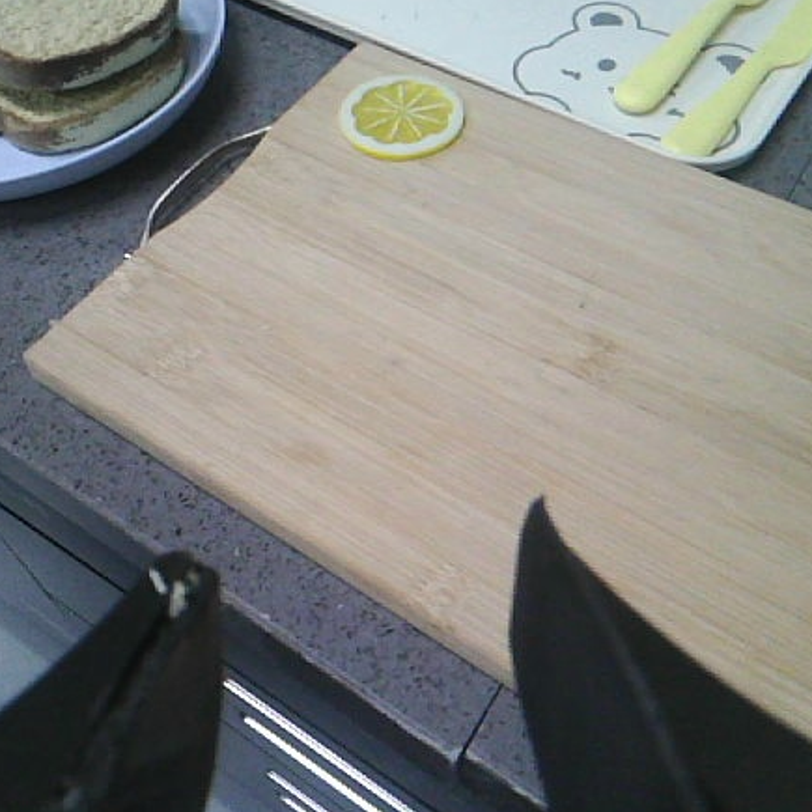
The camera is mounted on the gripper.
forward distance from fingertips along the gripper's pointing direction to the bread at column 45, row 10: 356 mm
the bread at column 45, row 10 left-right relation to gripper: left
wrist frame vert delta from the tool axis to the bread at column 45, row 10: up by 73 mm
